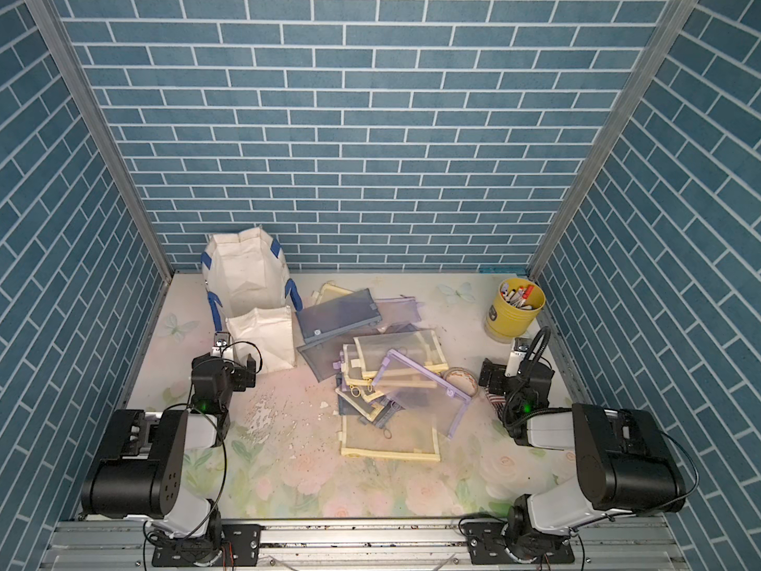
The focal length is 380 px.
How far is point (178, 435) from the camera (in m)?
0.493
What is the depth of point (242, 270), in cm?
108.3
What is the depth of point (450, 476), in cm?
84.1
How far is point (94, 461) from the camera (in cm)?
46.2
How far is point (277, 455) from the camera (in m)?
0.867
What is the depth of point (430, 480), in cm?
83.6
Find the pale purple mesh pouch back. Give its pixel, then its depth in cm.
(406, 308), 112.6 cm
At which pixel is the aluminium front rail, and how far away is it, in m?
(439, 547), 0.765 m
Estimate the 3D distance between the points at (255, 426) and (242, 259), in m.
0.441
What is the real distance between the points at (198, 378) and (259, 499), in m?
0.304
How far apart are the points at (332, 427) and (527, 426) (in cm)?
42.1
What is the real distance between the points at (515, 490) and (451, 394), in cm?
23.5
